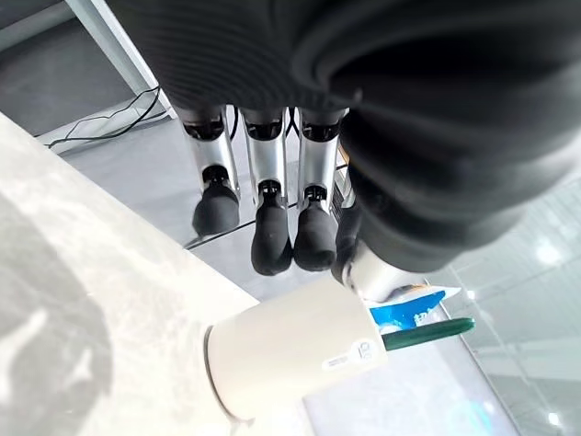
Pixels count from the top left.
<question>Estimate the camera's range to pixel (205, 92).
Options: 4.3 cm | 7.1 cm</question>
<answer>7.1 cm</answer>
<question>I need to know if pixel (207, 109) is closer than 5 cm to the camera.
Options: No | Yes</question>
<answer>No</answer>
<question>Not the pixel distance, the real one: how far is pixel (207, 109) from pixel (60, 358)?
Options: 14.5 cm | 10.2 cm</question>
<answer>10.2 cm</answer>
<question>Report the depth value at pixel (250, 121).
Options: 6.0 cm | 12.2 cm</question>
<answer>12.2 cm</answer>
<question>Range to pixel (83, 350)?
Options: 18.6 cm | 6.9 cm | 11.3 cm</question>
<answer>11.3 cm</answer>
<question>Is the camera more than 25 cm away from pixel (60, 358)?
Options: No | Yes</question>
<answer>No</answer>
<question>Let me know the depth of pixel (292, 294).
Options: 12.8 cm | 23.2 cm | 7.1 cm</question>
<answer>23.2 cm</answer>
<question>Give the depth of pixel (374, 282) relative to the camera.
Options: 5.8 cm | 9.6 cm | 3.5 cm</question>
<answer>9.6 cm</answer>
